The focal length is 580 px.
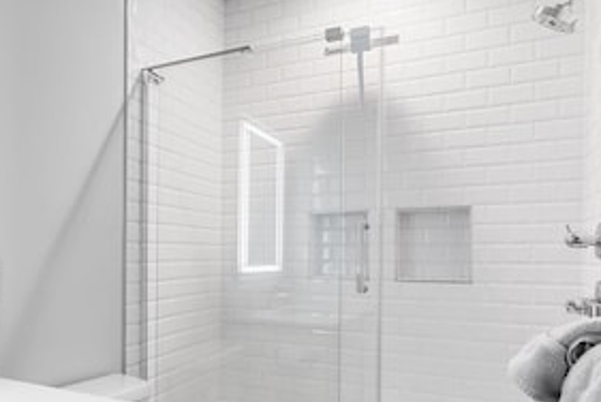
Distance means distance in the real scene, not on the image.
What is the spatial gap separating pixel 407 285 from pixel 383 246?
0.44 m

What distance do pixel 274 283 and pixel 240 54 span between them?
93 cm

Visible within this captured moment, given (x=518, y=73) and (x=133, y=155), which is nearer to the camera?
(x=133, y=155)

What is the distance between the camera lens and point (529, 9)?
279cm

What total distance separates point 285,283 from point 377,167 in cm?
55

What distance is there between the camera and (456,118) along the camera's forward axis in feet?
9.26

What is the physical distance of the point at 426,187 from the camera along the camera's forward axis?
2769 mm

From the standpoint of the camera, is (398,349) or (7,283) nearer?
(7,283)

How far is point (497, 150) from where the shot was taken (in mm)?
2787

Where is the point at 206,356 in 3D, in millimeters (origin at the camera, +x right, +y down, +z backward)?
(-395, 645, -2330)

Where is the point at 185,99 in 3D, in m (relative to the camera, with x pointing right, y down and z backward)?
(-0.50, -0.42, -2.43)

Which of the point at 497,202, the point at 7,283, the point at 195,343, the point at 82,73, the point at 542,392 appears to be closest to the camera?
the point at 542,392

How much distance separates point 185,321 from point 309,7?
1.72 metres

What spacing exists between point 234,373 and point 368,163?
3.18 ft

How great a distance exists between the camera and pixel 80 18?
1956 millimetres

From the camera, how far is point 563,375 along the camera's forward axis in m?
1.17

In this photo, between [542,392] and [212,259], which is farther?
[212,259]

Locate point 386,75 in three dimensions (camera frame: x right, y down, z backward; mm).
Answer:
(306, -491, -2529)

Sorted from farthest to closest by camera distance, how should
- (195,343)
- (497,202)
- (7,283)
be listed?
1. (497,202)
2. (195,343)
3. (7,283)

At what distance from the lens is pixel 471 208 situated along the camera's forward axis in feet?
9.15

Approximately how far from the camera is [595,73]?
243 cm

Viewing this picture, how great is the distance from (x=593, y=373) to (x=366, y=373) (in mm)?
1219

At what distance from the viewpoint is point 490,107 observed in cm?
281
